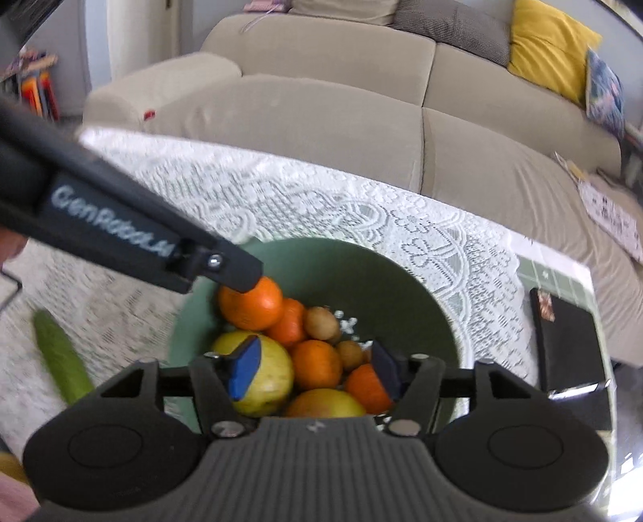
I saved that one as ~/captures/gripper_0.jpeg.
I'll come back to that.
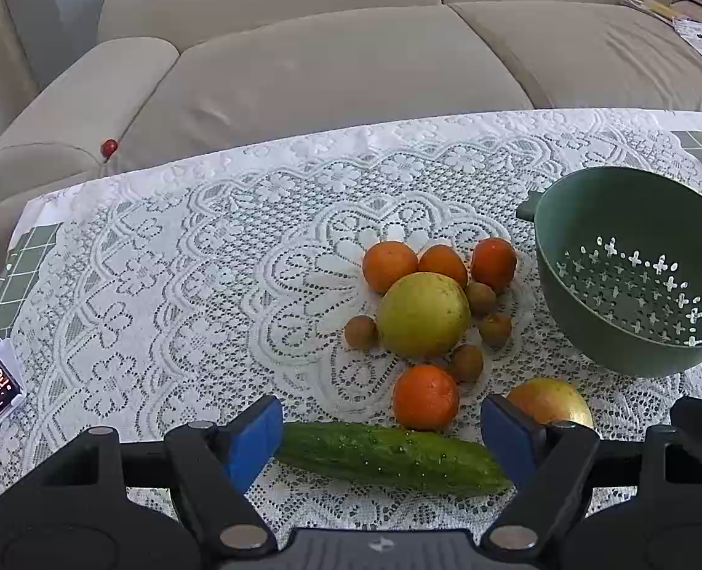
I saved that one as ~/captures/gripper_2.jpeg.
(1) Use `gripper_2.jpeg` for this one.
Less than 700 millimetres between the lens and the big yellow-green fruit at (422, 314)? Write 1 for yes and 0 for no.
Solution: 1
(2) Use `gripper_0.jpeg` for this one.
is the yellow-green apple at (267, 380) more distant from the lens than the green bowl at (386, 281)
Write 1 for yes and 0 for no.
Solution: 0
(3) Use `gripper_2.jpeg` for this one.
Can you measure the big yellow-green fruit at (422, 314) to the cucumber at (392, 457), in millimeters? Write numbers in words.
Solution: One hundred one millimetres
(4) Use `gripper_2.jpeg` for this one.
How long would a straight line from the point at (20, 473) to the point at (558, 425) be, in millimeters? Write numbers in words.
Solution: Four hundred forty-two millimetres
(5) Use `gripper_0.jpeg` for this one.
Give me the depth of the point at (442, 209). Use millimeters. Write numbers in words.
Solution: Four hundred fifty-nine millimetres
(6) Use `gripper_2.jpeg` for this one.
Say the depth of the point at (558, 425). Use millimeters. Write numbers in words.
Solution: One hundred one millimetres
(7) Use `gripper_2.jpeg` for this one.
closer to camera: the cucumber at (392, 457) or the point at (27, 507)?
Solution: The point at (27, 507)
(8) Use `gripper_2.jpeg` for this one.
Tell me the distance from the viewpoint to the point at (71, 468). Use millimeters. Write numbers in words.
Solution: Seventy-seven millimetres
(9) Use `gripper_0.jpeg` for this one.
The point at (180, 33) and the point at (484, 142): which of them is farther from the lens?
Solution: The point at (180, 33)
